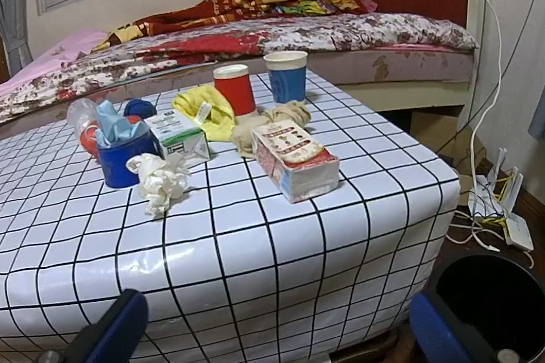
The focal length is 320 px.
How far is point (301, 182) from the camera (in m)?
0.277
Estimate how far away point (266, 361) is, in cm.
39.2
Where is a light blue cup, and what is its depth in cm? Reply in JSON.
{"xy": [286, 66], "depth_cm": 43.9}
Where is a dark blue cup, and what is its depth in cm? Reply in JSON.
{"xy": [112, 158], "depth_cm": 32.0}
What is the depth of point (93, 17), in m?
1.602
